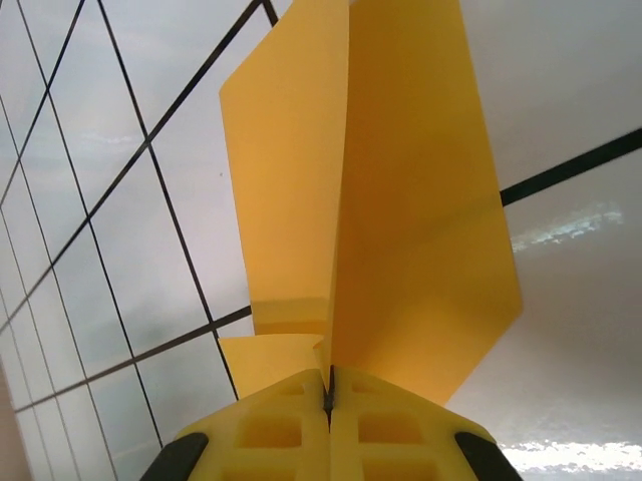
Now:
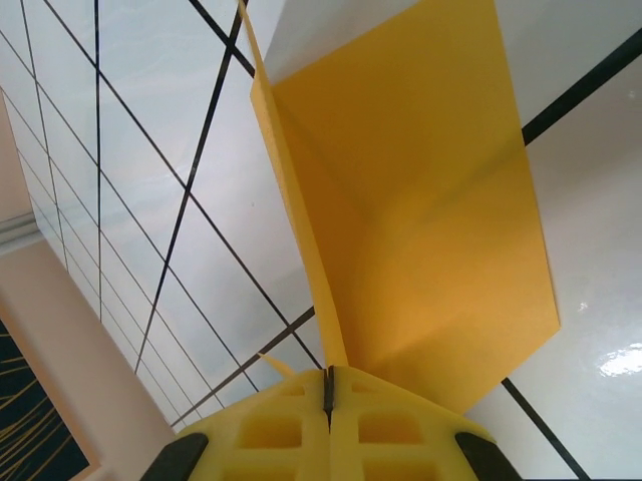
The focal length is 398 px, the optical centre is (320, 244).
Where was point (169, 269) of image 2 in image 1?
[88, 225]
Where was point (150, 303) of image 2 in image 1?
[50, 260]
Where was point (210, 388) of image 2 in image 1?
[85, 375]
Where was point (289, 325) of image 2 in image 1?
[213, 320]
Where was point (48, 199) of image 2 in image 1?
out of view
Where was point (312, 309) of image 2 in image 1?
[248, 308]
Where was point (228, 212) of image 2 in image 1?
[186, 177]
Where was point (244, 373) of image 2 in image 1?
[134, 365]
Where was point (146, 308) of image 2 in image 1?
[42, 265]
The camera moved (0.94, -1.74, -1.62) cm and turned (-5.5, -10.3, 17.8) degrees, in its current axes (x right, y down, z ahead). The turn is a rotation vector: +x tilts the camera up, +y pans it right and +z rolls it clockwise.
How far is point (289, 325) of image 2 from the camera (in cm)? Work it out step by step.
Match in image 1: (213, 320)
Lens distortion: small
Corrected for the turn = (213, 320) rotated by (5.5, 10.3, -17.8) degrees = (308, 297)
Shift in y = 297 - 325 = -28 px
Pixels from centre = 297 - 244 = 53 px
Depth = (focal length * move down - pixels from centre * move ahead) / shift = (398 * (-1.74) - 53 * (-1.62)) / (-28) = (-692.52 - (-85.86)) / (-28) = -606.66 / (-28) = 21.7 cm
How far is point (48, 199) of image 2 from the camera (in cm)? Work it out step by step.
Match in image 1: out of view, so can't triangulate
Depth ~ 50.9 cm
